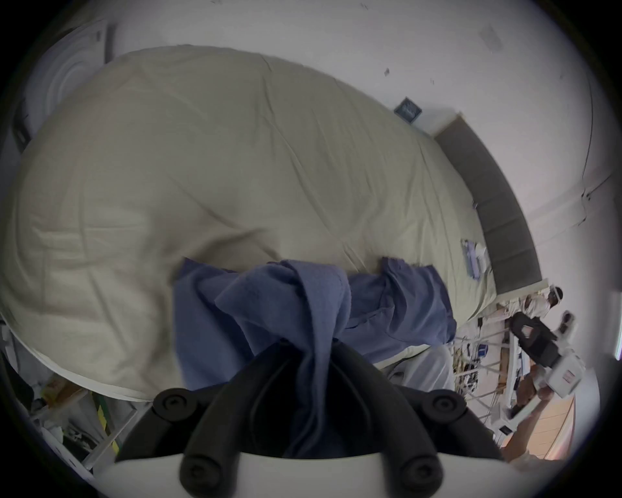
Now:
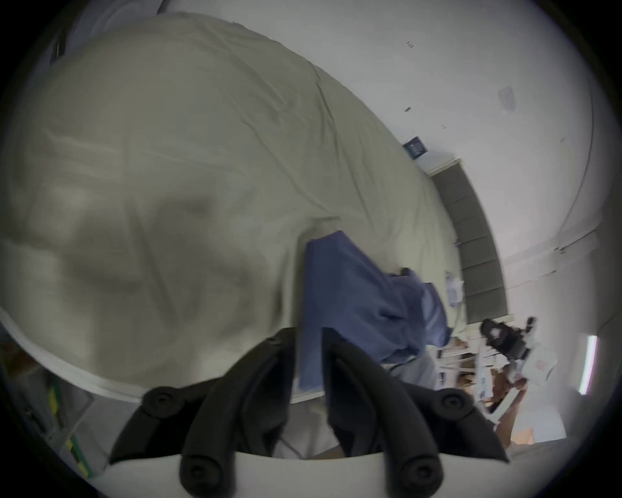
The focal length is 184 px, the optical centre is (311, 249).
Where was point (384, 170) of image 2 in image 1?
[353, 142]
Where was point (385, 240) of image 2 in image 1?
[348, 232]
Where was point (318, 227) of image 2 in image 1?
[227, 248]
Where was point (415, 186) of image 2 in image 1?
[408, 151]
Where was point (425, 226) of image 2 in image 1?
[426, 196]
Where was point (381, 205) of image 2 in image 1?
[343, 188]
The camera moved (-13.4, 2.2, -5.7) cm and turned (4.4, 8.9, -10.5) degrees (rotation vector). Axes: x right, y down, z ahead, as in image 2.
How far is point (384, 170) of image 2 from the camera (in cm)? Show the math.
Match in image 1: (353, 142)
Lens distortion: too large to triangulate
Depth by eye ~ 49.0 cm
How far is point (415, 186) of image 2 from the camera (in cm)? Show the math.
Match in image 1: (408, 151)
Lens distortion: too large to triangulate
Depth by eye ~ 71.1 cm
